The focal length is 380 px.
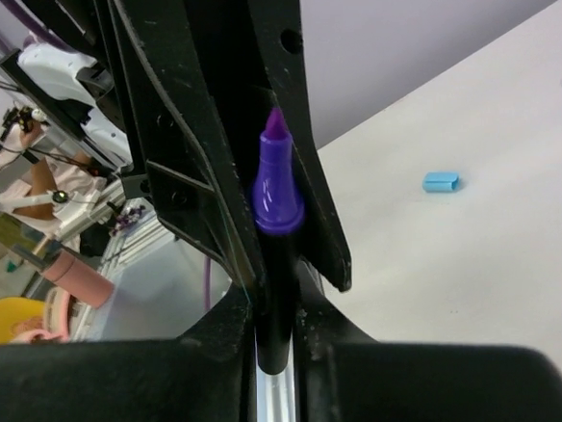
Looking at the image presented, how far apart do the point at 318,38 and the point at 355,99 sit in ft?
0.44

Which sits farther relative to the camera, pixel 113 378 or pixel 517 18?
pixel 517 18

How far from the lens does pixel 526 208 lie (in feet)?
1.24

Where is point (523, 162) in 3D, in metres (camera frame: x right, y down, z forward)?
(0.273, -0.055, 0.419)

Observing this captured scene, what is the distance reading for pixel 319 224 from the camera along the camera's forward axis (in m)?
0.11

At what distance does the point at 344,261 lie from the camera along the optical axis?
10.7 cm

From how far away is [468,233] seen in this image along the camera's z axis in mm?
400

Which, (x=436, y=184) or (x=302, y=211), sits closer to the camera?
(x=302, y=211)

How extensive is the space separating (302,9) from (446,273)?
47.0cm

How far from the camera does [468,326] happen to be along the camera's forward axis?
1.102ft

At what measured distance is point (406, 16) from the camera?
2.060 feet

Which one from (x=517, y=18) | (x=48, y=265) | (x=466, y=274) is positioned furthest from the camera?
(x=48, y=265)

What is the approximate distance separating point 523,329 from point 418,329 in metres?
0.09

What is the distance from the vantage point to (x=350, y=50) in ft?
2.15

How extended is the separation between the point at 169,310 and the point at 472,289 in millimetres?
479

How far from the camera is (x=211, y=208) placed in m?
0.13

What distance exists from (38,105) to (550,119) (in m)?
0.60

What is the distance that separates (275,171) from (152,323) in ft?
2.08

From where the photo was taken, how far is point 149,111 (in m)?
0.13

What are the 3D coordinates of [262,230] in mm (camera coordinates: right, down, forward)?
(-5, 5, 95)

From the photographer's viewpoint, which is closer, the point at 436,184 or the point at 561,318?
the point at 561,318

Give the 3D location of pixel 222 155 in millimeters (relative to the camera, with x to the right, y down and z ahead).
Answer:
(-16, -15, 103)

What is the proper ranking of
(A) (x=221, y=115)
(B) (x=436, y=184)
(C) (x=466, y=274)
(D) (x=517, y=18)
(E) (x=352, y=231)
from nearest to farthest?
(A) (x=221, y=115), (C) (x=466, y=274), (B) (x=436, y=184), (E) (x=352, y=231), (D) (x=517, y=18)
